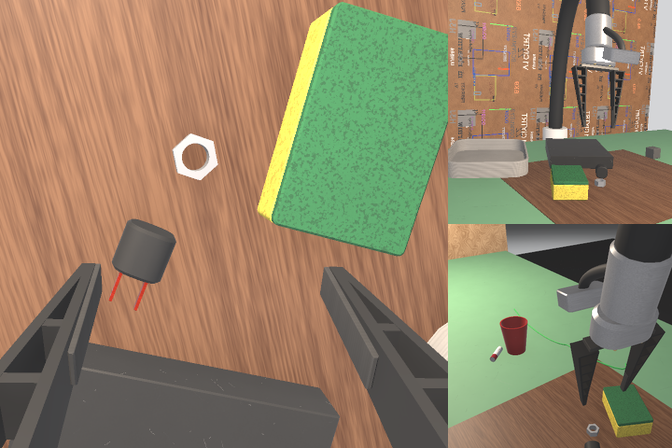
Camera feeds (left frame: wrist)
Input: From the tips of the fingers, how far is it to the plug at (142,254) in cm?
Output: Roughly 8.9 centimetres.
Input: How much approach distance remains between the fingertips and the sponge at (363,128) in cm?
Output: Roughly 9.0 centimetres.
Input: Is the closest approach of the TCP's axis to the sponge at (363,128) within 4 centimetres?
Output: No.
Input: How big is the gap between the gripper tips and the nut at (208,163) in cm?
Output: Roughly 10.6 centimetres.
